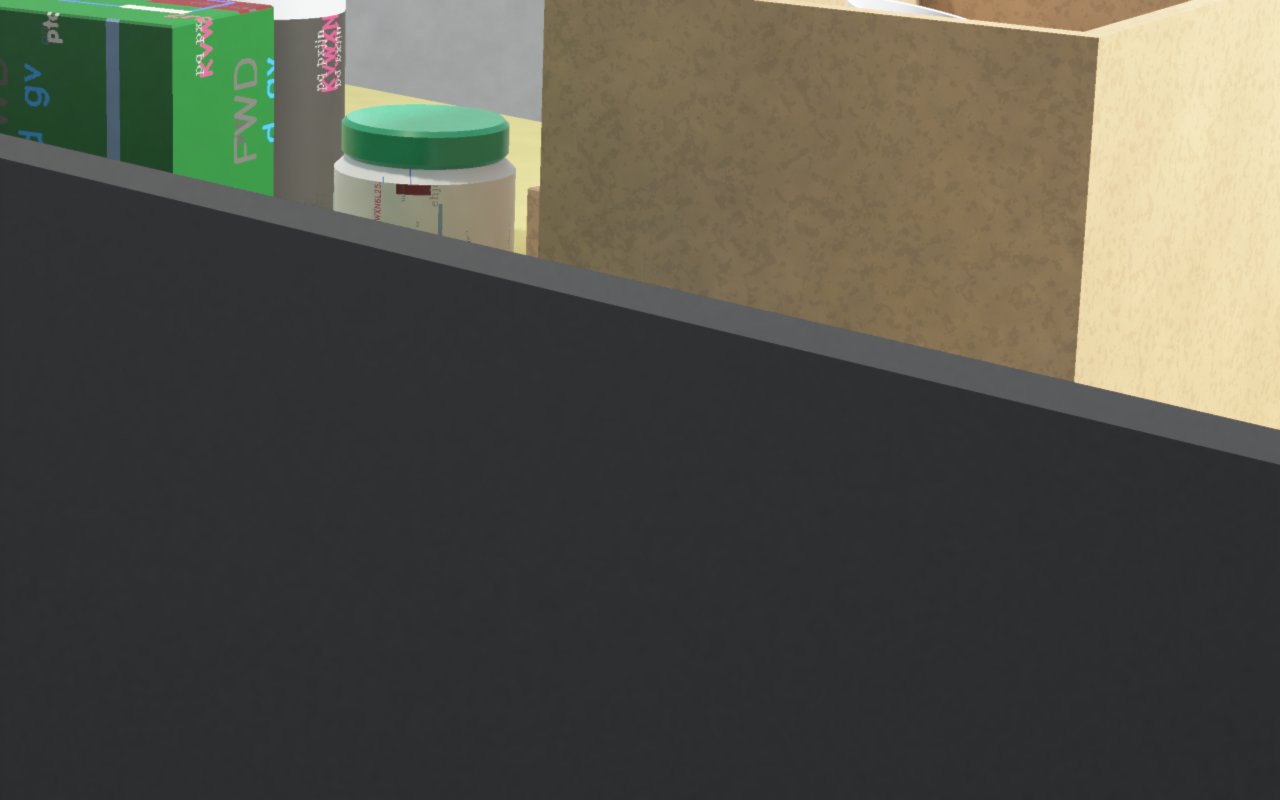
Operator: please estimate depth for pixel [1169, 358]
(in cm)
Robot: 106.4
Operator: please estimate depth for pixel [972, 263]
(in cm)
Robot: 99.6
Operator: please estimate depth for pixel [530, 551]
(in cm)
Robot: 65.8
